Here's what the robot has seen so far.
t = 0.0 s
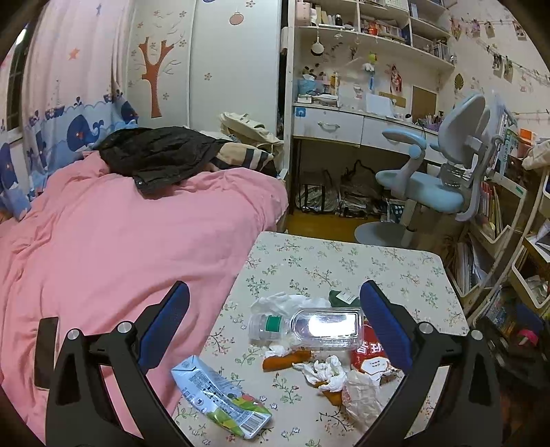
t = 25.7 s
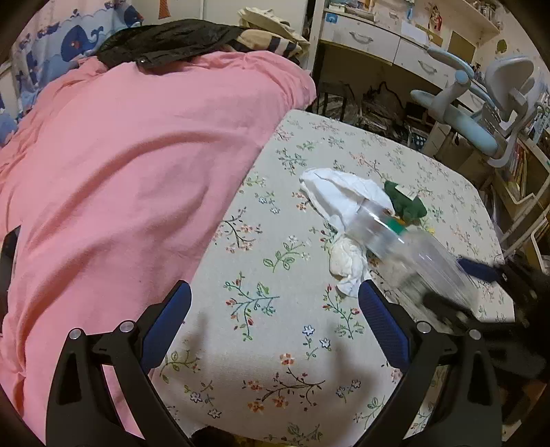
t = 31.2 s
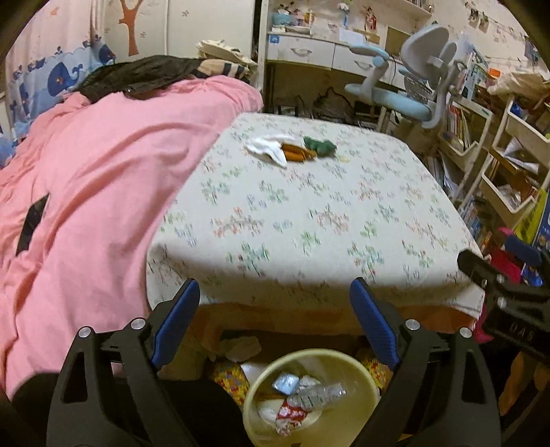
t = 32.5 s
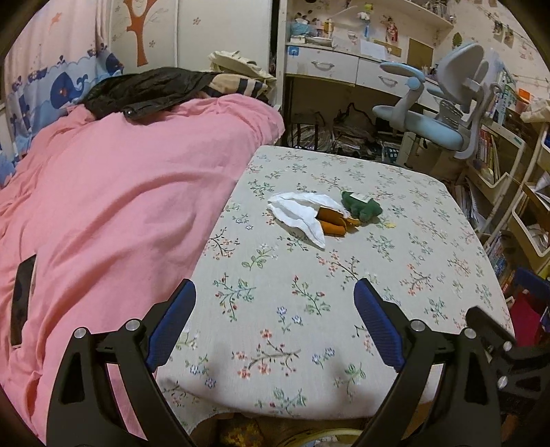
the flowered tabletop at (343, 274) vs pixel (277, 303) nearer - Pixel (277, 303)
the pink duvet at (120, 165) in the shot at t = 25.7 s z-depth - 15.9 cm
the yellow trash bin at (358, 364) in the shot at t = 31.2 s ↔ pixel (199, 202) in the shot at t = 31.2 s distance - 35.2 cm
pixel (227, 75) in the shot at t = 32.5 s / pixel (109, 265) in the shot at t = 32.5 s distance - 79.9 cm
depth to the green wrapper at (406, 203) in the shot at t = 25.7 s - 23.9 cm
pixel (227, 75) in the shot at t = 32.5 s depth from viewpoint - 66.3 cm
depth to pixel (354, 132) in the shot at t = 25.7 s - 37.5 cm
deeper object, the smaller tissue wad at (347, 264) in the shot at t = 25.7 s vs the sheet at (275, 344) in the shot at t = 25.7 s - The smaller tissue wad
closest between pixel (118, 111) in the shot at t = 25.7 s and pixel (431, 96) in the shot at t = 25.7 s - Pixel (118, 111) in the shot at t = 25.7 s
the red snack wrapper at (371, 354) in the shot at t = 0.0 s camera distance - 24.2 cm
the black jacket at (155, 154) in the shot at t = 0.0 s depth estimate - 74.5 cm
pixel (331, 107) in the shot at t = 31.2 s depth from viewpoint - 153.0 cm
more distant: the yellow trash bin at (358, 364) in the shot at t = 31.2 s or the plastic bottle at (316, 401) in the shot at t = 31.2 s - The plastic bottle
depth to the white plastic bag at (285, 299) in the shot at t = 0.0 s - 30.5 cm
